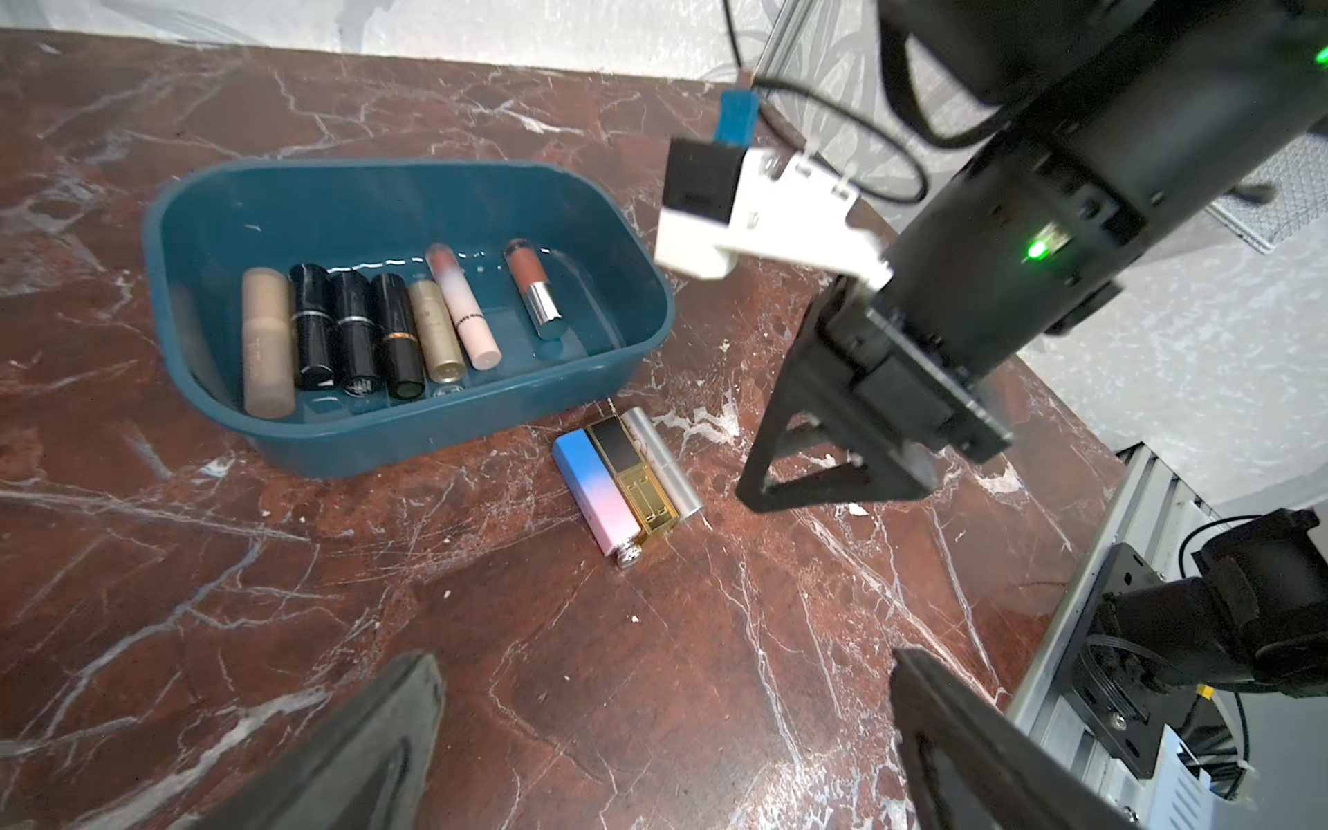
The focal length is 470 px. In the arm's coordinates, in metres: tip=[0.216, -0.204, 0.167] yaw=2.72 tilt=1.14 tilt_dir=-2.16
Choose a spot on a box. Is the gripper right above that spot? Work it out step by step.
Box: at (430, 430)
Going straight down, the gripper lands at: (541, 737)
Gap right in the picture: about -0.079 m
Gap up in the picture: about 0.115 m
Picture right, in the arm's axes = (cos(yaw), sin(yaw)) = (cos(2.72), sin(2.72)) = (-0.912, 0.409)
Picture up, in the arm's axes = (-sin(yaw), cos(yaw)) = (-0.409, -0.912)
Move = gap right * picture right + gap up * picture up = -0.079 * (-0.912, 0.409) + 0.115 * (-0.409, -0.912) = (0.025, -0.137) m
New position = tip + move = (0.216, -0.204) + (0.025, -0.137) = (0.241, -0.341) m
Length of the move = sqrt(0.025^2 + (-0.137)^2) = 0.139 m
Lined up (within 0.02 m)? 0.139 >= 0.02, so no
